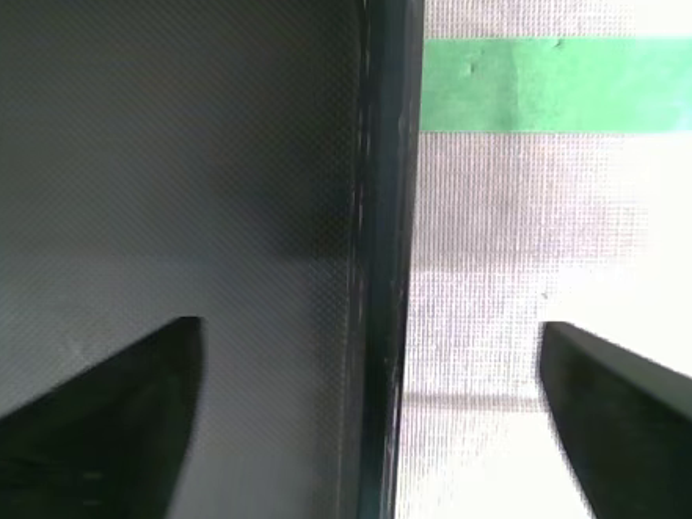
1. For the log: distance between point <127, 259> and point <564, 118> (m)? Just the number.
0.097
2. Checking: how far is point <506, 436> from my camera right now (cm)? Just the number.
14.0
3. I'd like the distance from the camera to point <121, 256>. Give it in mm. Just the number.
132
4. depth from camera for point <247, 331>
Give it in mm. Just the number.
134
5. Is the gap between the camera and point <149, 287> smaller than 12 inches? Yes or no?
Yes
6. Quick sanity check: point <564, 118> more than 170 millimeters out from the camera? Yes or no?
No
